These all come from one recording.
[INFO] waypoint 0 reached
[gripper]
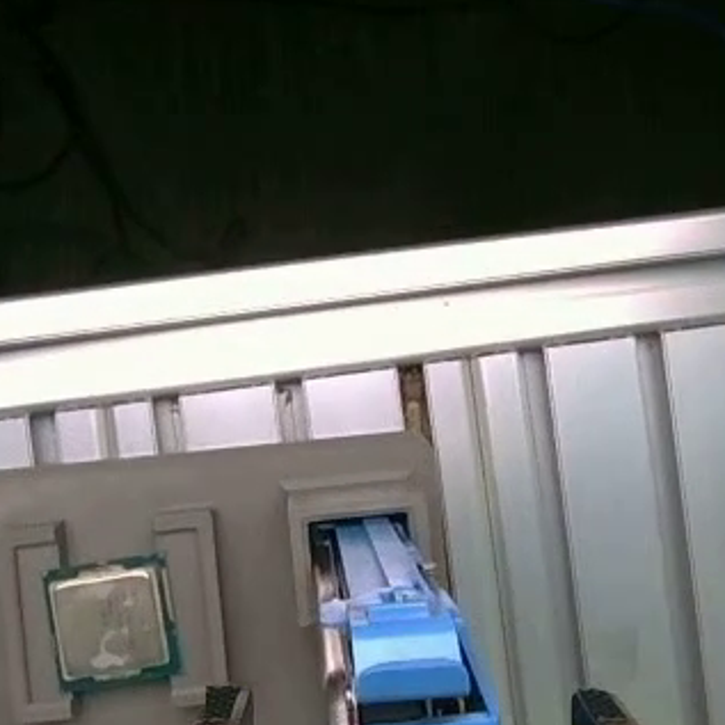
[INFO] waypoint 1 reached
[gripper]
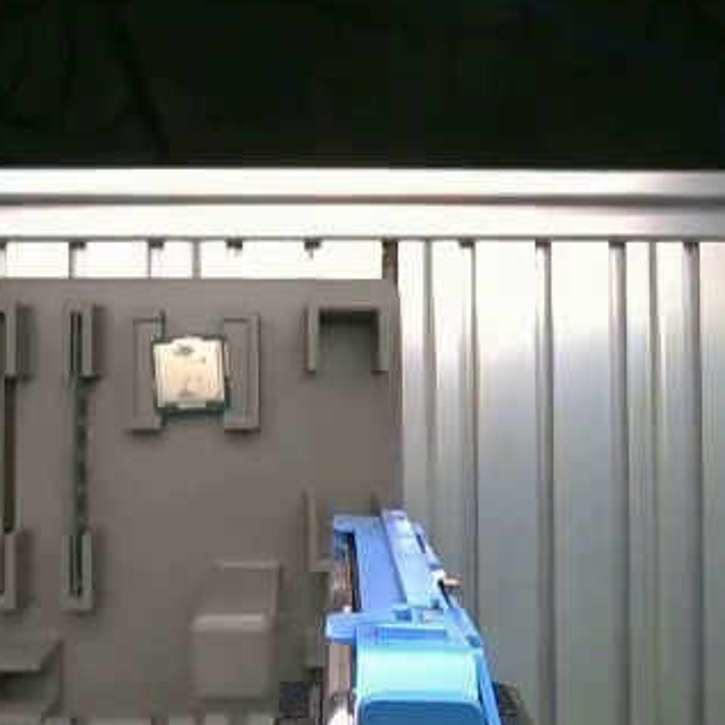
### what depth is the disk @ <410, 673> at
Around 0.130 metres.

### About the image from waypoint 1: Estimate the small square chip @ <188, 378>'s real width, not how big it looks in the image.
About 0.034 metres.

